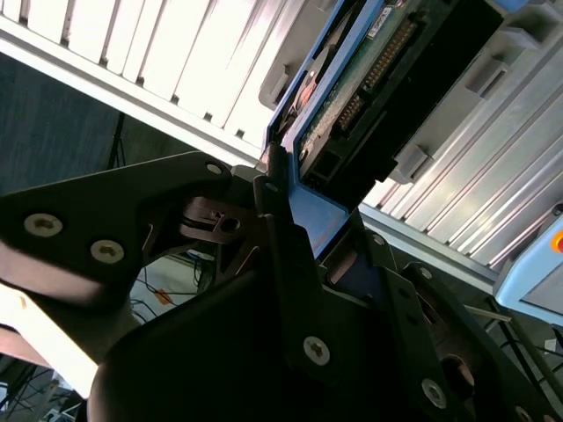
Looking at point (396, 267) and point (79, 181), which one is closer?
point (79, 181)

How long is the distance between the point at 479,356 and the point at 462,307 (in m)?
0.018

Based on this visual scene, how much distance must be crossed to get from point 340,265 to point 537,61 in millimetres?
373

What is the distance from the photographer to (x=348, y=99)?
0.118 metres

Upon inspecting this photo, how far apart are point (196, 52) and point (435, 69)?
1.004ft

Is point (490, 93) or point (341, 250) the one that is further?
point (490, 93)

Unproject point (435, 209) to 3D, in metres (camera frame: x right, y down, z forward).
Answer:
(0.200, 0.001, 0.449)

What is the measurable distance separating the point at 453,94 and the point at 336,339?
369 millimetres

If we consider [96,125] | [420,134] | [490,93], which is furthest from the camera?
[96,125]

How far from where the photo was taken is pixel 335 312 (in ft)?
0.281

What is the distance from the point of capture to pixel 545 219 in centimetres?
45.0

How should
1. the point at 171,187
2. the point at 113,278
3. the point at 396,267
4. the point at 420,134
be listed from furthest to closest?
the point at 420,134
the point at 396,267
the point at 171,187
the point at 113,278

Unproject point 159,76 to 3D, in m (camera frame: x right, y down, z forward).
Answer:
(-0.128, -0.141, 0.368)

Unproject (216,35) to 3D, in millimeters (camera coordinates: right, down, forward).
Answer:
(-64, -174, 346)

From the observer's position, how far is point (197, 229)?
0.107m

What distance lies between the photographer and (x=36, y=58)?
1.169 feet

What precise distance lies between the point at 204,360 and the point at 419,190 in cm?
42.1

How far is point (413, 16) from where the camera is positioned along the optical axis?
0.103m

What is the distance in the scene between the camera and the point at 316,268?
8.7 cm

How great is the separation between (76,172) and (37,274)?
4.882 ft

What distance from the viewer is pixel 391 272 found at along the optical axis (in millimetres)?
102

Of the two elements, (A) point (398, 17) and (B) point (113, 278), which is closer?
(B) point (113, 278)

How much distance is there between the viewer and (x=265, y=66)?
0.361 m
